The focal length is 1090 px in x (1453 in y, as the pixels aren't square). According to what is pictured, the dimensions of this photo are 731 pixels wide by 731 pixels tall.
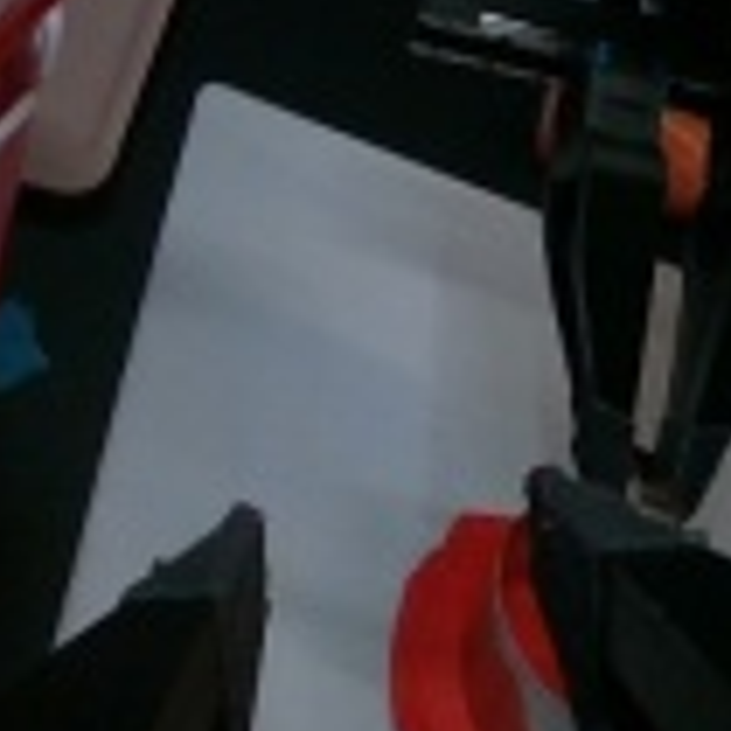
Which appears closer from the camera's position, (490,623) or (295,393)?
(490,623)

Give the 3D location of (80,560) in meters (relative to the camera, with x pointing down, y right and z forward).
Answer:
(0.041, -0.079, 0.303)

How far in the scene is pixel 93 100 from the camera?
0.396 meters

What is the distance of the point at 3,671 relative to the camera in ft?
0.921

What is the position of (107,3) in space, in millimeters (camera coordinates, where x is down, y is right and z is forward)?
(-107, -101, 429)

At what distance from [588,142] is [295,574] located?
5.18 inches

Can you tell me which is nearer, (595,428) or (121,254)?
(595,428)

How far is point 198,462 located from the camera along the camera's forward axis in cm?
33.2

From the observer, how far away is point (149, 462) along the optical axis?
32.7 centimetres

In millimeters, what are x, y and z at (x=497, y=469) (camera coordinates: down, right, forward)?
(26, 44, 365)

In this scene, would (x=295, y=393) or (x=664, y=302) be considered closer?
(x=295, y=393)

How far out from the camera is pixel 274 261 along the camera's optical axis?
0.385 meters

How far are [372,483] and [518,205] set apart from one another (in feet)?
0.447

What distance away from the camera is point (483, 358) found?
0.391 m

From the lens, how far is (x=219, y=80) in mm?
427

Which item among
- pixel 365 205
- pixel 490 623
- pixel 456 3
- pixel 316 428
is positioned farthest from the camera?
pixel 365 205

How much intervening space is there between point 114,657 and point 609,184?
17.8 cm

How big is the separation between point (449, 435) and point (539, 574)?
22.2cm

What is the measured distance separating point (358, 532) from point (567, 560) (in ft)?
0.684

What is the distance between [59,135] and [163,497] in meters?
0.119

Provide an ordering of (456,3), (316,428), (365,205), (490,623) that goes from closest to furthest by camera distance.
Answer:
1. (456,3)
2. (490,623)
3. (316,428)
4. (365,205)

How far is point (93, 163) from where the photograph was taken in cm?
37.2

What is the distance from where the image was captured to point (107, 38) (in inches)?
16.45
